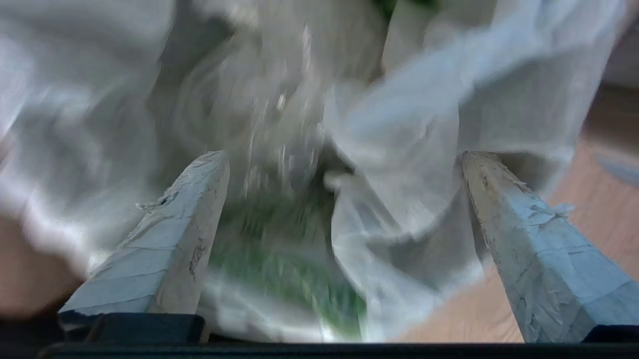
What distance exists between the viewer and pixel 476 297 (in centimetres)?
48.8

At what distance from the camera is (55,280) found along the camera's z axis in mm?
569

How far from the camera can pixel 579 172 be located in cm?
39.6

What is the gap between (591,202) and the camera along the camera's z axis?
40.8 centimetres

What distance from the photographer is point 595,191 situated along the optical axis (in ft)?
1.318

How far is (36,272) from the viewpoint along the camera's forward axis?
22.22 inches

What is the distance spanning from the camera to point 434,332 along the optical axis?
53.2cm

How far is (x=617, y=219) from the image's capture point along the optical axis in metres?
0.413
